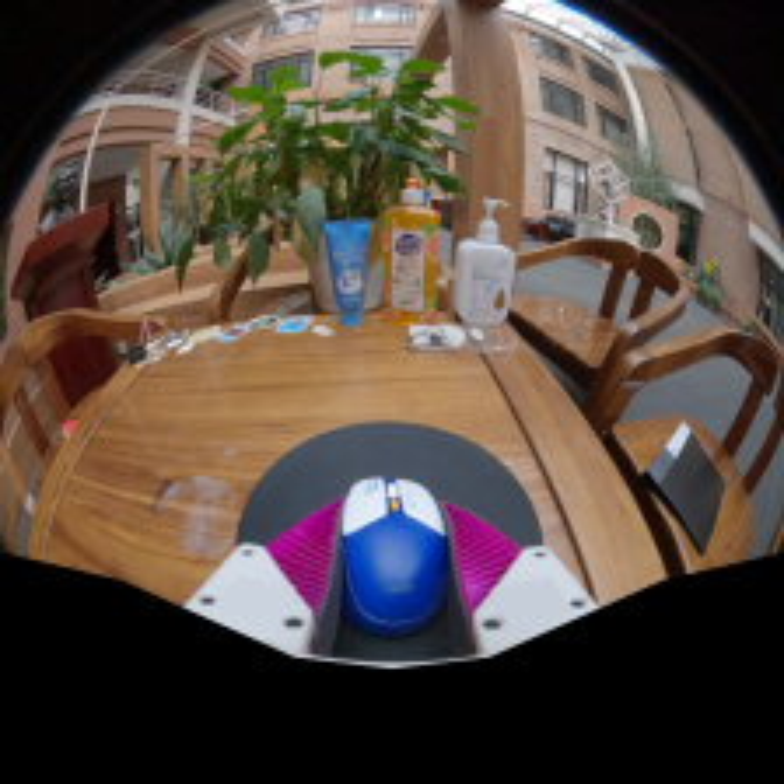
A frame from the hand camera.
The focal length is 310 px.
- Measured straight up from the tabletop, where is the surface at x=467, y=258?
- Its height is 4.2 inches.
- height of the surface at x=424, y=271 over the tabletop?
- Its height is 3.4 inches.
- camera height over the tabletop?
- It's 7.4 inches up.
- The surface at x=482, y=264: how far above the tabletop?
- It's 3.9 inches up.
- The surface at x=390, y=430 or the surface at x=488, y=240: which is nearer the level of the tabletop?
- It's the surface at x=390, y=430.
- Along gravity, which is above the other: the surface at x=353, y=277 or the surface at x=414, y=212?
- The surface at x=414, y=212 is higher.
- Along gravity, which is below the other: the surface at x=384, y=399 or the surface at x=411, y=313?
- It's the surface at x=384, y=399.
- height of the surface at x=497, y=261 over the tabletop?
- It's 4.2 inches up.
